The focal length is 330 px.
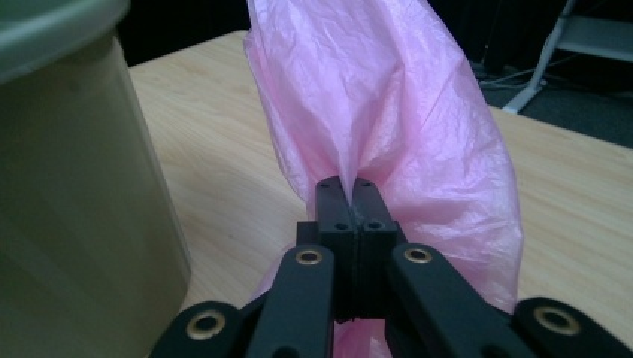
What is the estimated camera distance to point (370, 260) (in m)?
0.081

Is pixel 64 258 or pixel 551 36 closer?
pixel 64 258

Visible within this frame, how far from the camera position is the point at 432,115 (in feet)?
0.423

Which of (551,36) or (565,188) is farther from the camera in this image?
(551,36)

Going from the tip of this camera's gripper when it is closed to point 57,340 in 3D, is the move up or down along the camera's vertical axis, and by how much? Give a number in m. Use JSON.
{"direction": "down", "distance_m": 0.068}

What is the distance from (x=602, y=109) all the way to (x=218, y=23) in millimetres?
1902

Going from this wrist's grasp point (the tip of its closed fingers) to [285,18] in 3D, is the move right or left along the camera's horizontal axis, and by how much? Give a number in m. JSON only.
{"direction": "left", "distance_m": 0.021}

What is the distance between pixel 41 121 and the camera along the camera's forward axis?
11.0 centimetres

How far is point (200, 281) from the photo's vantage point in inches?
10.07

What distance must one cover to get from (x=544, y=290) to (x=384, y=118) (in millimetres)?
213

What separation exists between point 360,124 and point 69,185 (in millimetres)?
117

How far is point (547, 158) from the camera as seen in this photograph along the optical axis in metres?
0.349

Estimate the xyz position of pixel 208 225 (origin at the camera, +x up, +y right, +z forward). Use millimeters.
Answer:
(-42, -98, 297)

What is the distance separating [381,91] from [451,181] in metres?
0.042

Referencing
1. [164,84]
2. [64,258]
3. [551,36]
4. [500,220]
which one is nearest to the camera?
[500,220]

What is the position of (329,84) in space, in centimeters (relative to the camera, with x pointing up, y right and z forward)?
(3.6, 0.5, 12.0)

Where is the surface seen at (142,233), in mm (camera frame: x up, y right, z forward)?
(-30, -97, 180)

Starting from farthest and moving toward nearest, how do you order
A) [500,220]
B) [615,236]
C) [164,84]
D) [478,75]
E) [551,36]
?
[478,75] → [551,36] → [164,84] → [615,236] → [500,220]

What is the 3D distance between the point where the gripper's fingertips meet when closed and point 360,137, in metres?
0.024

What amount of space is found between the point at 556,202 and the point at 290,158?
29.6 cm

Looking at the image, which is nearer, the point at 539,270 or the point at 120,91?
the point at 120,91

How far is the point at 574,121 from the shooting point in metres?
1.512

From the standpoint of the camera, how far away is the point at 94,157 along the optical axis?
0.137 m

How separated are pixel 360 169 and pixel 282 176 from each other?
0.747ft

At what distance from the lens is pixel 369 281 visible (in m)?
0.082

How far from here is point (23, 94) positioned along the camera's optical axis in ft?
0.334

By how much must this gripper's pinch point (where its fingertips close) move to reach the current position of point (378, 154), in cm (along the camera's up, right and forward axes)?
(1.8, 1.5, 1.0)
